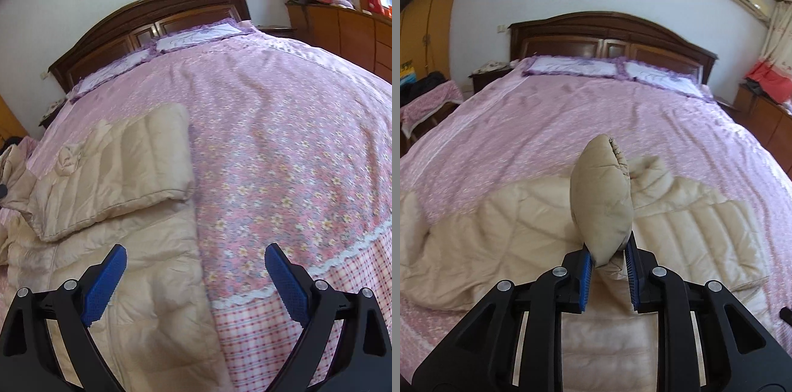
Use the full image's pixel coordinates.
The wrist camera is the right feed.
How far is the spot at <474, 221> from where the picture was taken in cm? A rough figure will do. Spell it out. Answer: twenty-two centimetres
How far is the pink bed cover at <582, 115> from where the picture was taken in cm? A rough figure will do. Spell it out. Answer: fifty-four centimetres
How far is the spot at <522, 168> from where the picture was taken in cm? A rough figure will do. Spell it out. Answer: thirty-five centimetres
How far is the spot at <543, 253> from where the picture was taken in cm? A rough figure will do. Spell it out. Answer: twenty-one centimetres
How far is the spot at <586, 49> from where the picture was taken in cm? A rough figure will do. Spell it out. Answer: one hundred twenty-four centimetres
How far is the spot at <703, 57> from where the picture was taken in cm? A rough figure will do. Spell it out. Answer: one hundred twenty-one centimetres
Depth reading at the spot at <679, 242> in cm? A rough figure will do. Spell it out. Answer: twenty-four centimetres
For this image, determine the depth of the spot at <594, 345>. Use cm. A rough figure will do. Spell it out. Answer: fourteen centimetres
